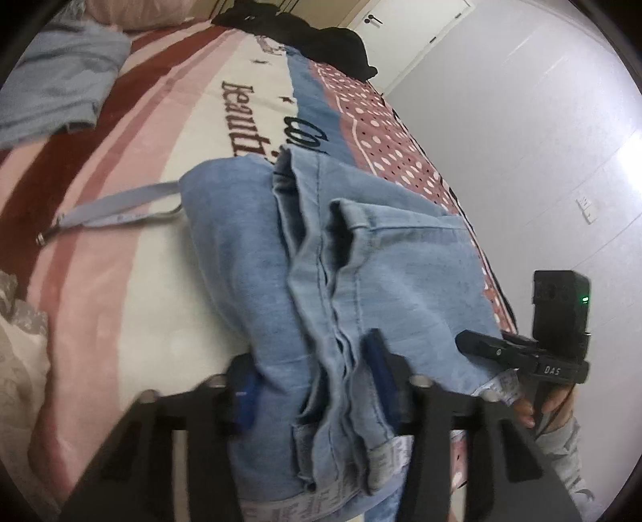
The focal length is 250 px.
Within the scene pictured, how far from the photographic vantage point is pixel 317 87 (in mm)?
436

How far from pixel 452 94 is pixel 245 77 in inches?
85.48

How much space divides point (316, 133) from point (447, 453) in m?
0.356

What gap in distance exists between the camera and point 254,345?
0.098m

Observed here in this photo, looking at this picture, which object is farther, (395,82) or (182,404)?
(395,82)

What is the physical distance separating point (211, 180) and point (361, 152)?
291mm

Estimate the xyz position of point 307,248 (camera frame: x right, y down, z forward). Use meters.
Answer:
(-0.005, -0.010, 0.114)

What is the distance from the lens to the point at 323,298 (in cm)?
11.4

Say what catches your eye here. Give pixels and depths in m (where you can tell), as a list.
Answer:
- grey-blue garment (60,80)
- black garment (313,36)
- bed blanket (133,249): 0.119 m

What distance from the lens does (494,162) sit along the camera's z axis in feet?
4.242

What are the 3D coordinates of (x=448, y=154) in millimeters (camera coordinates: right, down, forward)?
(1053, -943, 1637)

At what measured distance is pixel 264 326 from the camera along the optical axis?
0.100 m

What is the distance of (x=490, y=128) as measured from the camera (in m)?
1.280

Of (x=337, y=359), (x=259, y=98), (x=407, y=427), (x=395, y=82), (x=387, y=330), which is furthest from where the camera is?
(x=395, y=82)

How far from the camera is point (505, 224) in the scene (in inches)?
49.59

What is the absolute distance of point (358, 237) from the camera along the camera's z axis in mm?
126

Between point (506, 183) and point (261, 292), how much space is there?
71.69 inches

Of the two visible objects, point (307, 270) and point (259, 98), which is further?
point (259, 98)
